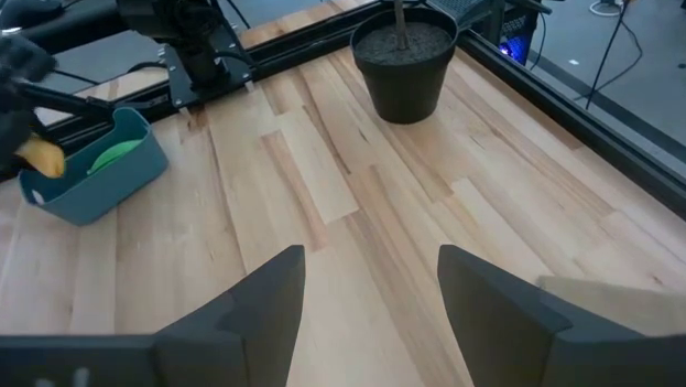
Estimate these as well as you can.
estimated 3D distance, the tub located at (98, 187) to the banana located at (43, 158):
2.3 inches
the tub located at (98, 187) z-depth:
16.0 inches
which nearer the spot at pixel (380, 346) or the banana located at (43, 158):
the spot at pixel (380, 346)
